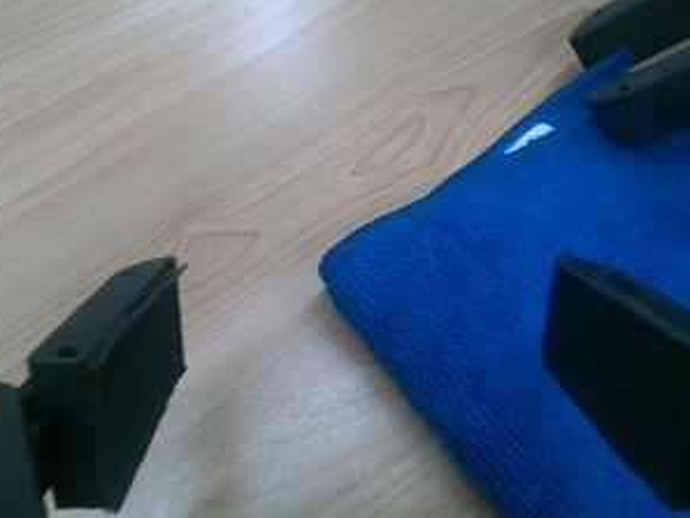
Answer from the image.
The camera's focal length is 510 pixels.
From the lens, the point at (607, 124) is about 16.3 cm away.
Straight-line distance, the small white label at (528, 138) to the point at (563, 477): 10.6 cm.
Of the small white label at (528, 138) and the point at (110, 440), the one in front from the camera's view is the point at (110, 440).
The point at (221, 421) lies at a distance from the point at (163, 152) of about 9.1 cm.
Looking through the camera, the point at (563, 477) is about 11.9 cm away.
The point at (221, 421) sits 12.6 cm from the camera.
